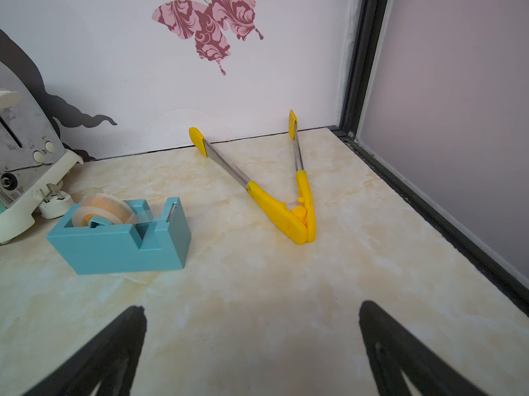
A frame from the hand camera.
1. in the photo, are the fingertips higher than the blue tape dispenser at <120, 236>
No.
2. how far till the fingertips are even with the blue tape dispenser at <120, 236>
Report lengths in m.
Estimated 0.105m.
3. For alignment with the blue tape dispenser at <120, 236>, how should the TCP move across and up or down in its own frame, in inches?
It's 4.9in left and 1.6in down in the gripper's frame.
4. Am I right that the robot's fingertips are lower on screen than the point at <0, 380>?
No.
